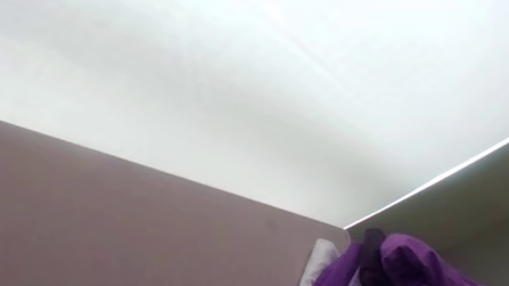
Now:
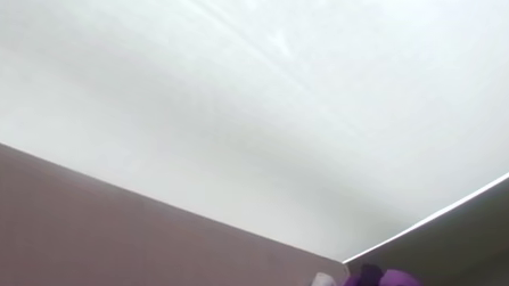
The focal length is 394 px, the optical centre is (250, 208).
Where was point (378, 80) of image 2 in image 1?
[377, 41]
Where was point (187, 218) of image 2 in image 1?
[183, 187]
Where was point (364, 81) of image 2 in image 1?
[363, 43]
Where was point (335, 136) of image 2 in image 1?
[333, 99]
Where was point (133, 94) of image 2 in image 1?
[123, 62]
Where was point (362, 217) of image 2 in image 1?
[363, 182]
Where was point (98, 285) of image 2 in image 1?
[92, 260]
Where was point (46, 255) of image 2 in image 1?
[37, 232]
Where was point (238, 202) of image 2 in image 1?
[236, 169]
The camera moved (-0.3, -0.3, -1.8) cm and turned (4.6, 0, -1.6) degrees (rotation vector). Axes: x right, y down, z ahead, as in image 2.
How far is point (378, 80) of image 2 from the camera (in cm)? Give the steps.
Match in image 1: (377, 41)
Lens distortion: too large to triangulate
Estimated depth ≈ 62.8 cm
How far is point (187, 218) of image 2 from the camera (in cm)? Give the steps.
Match in image 1: (183, 187)
Lens distortion: small
Without the rotation = (183, 187) rotated by (-4.6, 0, 1.6) degrees = (183, 217)
Parallax in x = 183 - 187 = -4 px, too small to triangulate
Estimated depth ≈ 60.9 cm
